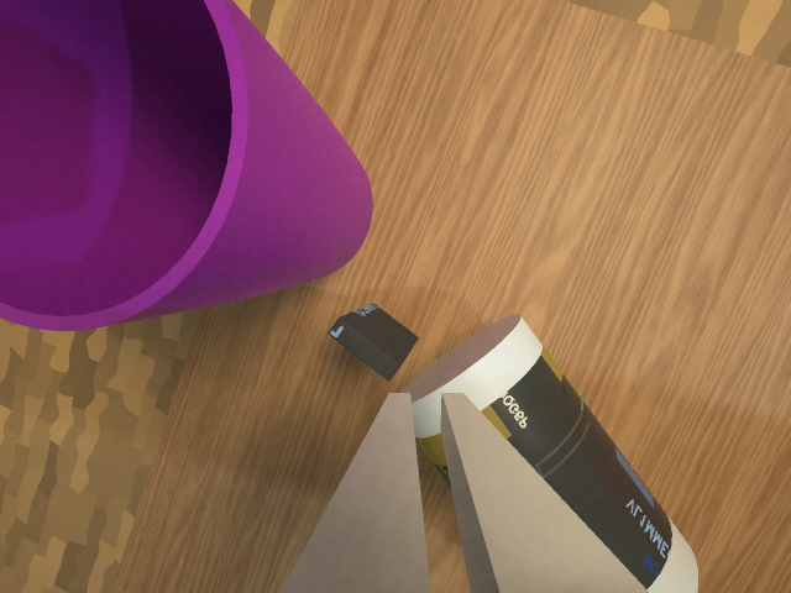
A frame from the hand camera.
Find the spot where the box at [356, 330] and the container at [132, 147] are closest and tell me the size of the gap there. approx. 2.1 cm
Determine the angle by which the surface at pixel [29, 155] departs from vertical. approx. 1 deg
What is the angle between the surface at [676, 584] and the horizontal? approx. 39 deg
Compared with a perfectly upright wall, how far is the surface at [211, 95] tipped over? approx. 3 deg
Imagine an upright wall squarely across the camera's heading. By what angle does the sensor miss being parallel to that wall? approx. 80 deg
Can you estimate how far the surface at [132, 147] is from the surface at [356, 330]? approx. 11.1 cm
